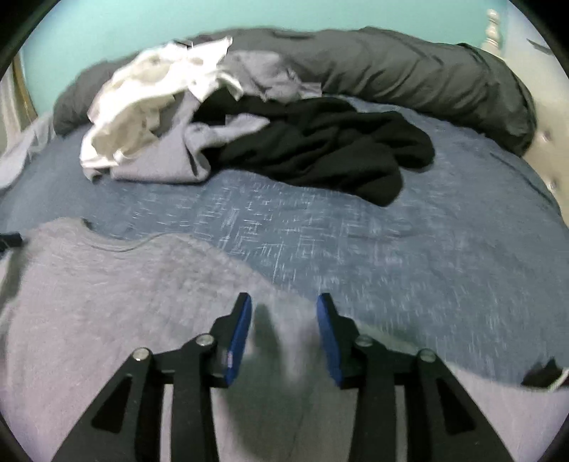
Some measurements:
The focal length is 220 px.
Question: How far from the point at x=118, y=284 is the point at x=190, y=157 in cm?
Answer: 16.5

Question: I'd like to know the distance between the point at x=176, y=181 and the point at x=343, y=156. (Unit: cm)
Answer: 20.2

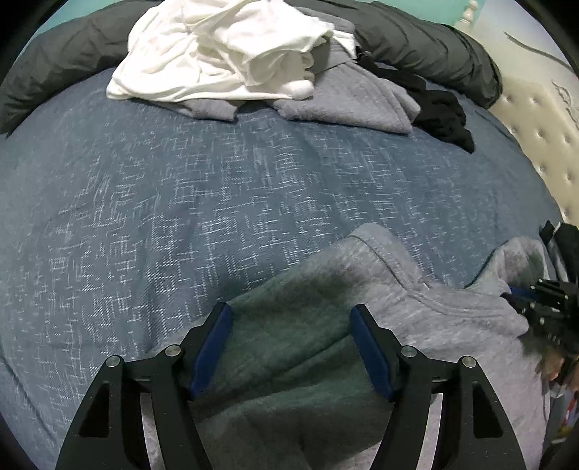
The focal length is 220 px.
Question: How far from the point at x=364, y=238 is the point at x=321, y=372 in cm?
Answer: 8.2

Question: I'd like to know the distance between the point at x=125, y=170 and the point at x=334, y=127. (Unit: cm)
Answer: 22.2

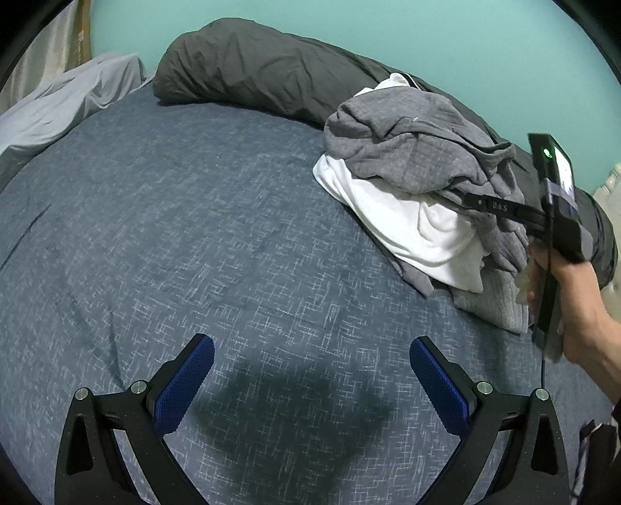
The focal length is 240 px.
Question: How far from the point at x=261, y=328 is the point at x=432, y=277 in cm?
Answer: 22.4

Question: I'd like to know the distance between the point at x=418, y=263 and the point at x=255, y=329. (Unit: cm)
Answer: 21.3

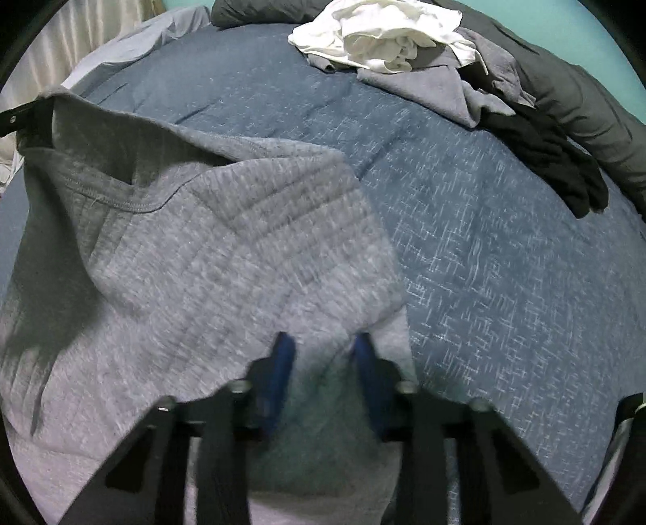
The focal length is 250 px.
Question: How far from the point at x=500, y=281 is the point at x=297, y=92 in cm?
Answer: 32.7

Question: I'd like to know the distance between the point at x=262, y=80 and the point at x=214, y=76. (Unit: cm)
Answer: 11.3

